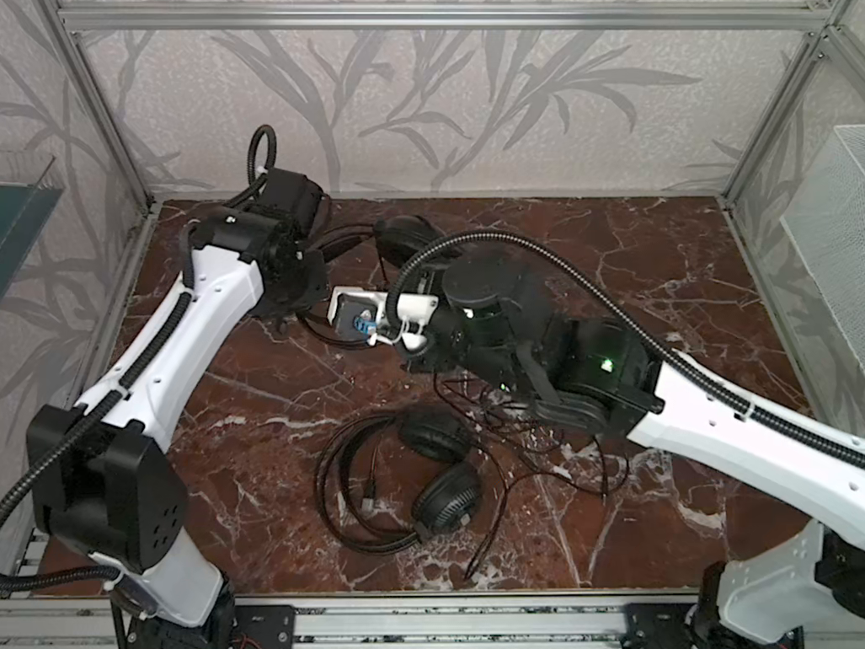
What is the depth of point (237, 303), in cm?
55.5
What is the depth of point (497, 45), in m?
1.03
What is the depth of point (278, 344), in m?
1.02
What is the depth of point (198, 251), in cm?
55.9
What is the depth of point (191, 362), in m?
0.50
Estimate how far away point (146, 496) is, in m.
0.43
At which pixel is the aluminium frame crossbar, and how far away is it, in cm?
(77, 19), 95.6 cm
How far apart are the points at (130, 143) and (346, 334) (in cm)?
85.4
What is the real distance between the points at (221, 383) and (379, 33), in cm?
61.8
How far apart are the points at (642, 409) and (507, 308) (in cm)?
11.5
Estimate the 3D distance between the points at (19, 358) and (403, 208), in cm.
68.8
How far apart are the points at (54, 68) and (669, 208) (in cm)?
112.8
